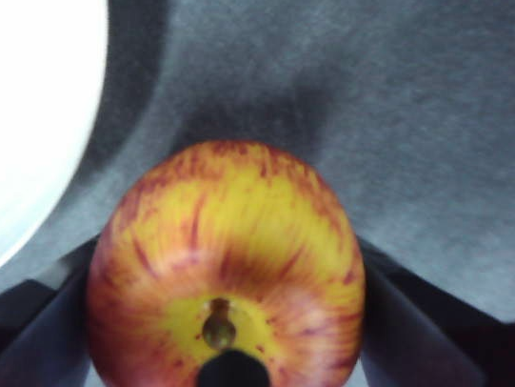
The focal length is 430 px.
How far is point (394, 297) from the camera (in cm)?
9.4
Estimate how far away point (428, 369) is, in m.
0.08
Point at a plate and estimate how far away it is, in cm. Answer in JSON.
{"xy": [12, 1], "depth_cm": 13.1}
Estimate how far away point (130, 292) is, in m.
0.09
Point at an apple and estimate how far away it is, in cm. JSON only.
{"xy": [228, 251], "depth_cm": 8.3}
